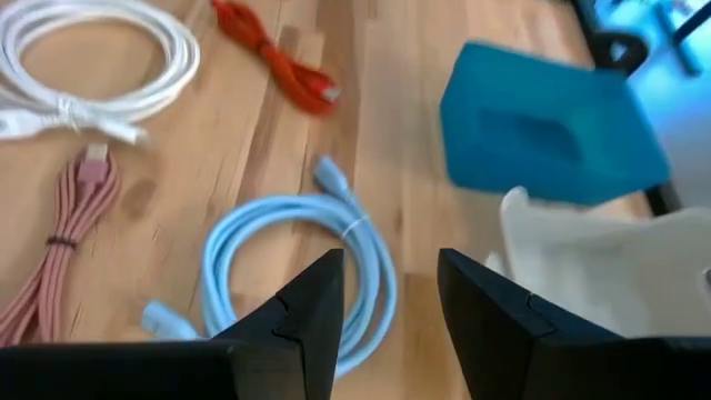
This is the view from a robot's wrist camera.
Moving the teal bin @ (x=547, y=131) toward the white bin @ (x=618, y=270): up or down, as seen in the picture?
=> down
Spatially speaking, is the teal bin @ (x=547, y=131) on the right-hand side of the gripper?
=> yes
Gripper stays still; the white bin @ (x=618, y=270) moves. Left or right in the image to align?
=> left
